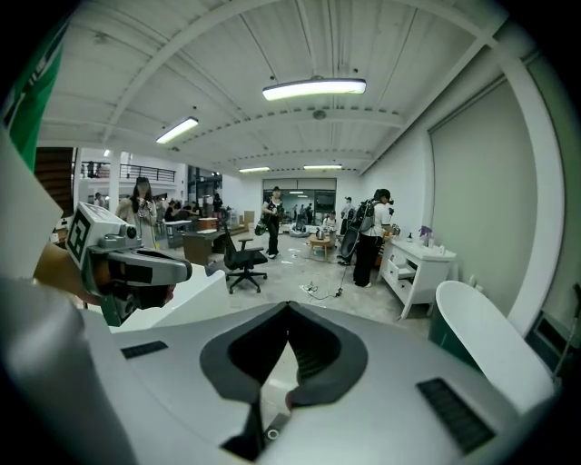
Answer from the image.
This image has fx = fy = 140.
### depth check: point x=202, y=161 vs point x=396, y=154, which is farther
point x=202, y=161

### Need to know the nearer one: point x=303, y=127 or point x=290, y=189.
point x=303, y=127

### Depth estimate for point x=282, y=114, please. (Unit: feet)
6.6 feet

